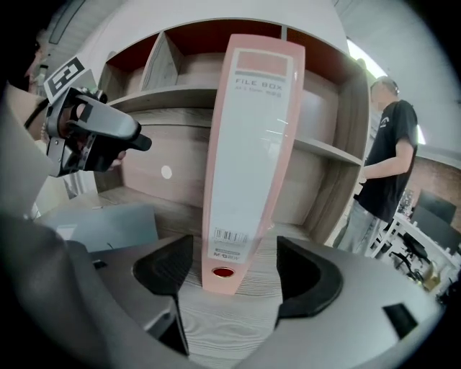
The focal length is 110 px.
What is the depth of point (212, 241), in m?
0.102
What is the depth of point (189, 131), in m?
0.311
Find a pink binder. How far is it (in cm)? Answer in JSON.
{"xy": [258, 99], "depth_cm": 6.0}
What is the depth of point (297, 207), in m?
0.354
